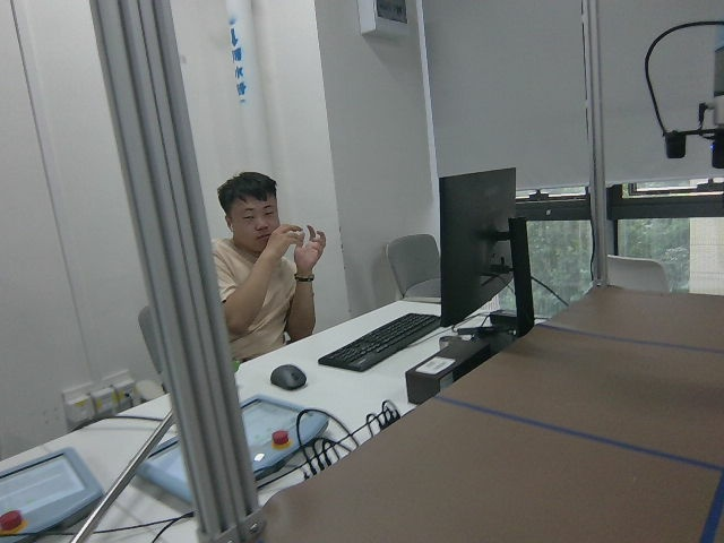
Of the spot at pixel (410, 40) and the spot at pixel (325, 50), nearest the camera position is the spot at pixel (325, 50).
The picture puts the spot at pixel (584, 509) at a depth of 55.8 centimeters.
The range from the camera to the spot at pixel (568, 345) is 101.7 centimeters.
